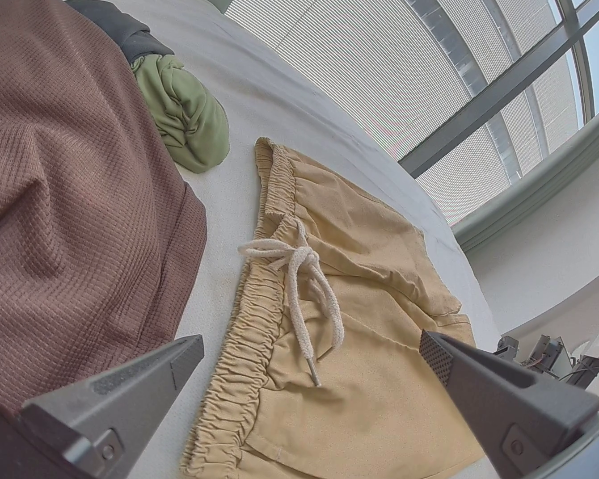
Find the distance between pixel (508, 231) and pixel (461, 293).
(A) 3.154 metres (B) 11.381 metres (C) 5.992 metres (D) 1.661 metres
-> (D)
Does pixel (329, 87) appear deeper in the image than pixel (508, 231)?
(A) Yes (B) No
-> (B)
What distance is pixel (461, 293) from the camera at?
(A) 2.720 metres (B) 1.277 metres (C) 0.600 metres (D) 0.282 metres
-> (C)
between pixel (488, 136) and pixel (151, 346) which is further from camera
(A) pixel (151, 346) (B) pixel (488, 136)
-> (B)
